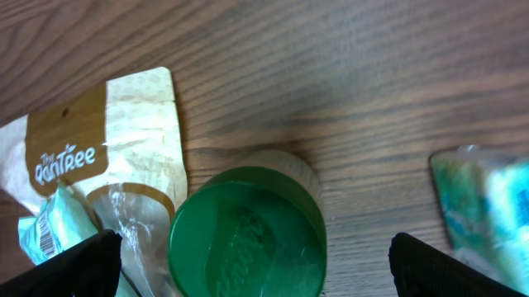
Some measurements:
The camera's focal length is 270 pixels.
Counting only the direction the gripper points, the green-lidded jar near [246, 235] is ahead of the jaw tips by 0.01 m.
